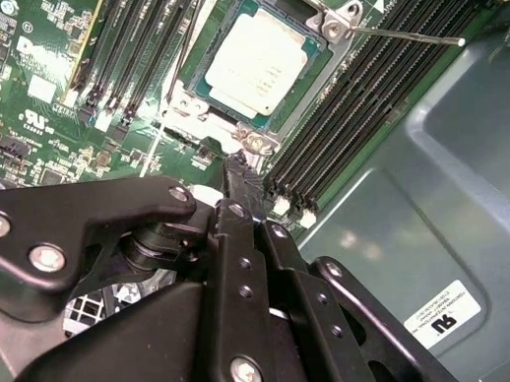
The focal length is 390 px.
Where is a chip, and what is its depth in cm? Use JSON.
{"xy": [261, 59], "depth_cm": 19.8}
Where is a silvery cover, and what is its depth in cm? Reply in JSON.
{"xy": [334, 18], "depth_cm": 19.0}
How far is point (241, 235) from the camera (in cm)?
10.8
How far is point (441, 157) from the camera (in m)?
0.191
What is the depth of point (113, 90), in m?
0.209
